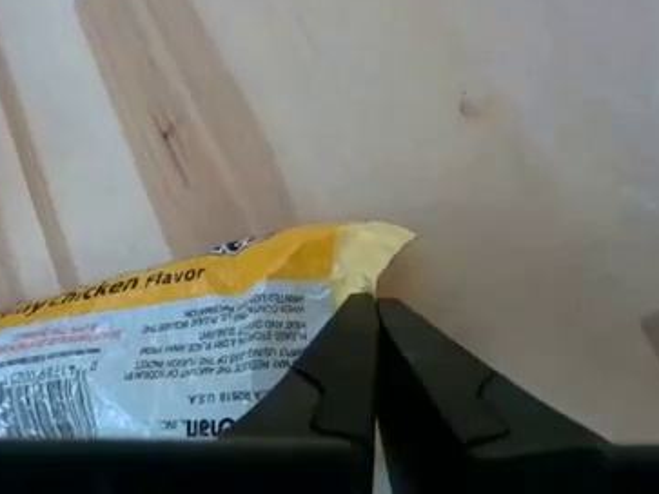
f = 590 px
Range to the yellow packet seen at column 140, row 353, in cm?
Estimated at 14 cm.

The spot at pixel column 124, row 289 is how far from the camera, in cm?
I'd say 14 cm.

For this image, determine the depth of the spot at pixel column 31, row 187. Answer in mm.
About 186 mm.

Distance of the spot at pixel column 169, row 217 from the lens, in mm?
159 mm, roughly.

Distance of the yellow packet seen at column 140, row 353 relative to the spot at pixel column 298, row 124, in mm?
About 65 mm apart.

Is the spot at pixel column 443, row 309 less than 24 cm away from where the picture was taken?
Yes

